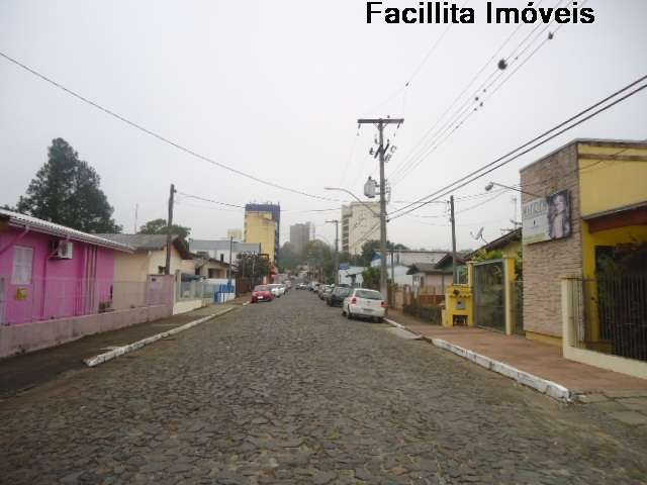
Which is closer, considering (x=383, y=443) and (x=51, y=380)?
(x=383, y=443)

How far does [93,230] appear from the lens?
52688 millimetres

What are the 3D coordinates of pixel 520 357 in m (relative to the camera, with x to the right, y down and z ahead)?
(4.70, 2.74, 10.70)

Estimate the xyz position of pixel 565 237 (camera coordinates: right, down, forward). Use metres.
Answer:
(6.59, -0.12, 12.17)

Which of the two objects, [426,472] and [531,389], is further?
[531,389]

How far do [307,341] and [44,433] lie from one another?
8351 millimetres

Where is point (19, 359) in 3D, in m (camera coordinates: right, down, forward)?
(-6.87, 2.64, 10.11)

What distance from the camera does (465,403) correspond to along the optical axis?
6.63 meters

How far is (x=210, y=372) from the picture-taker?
27.6ft

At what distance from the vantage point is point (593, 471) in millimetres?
4289

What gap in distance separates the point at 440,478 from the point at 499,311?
1364 cm

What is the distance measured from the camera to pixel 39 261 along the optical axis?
44.9 feet

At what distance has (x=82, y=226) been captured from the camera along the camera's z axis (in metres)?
52.2

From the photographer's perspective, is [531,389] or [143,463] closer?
[143,463]

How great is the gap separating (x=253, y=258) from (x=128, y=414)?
61043 mm

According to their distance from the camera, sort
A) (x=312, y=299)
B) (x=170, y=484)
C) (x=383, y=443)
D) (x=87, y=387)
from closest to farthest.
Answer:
1. (x=170, y=484)
2. (x=383, y=443)
3. (x=87, y=387)
4. (x=312, y=299)

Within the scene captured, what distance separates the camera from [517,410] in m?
6.44

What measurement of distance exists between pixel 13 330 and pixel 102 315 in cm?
494

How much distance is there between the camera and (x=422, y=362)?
1038cm

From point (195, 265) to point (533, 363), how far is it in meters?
35.3

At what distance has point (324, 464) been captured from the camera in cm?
415

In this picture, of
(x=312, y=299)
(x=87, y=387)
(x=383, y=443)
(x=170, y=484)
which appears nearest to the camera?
(x=170, y=484)

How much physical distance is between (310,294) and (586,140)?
57.1 meters
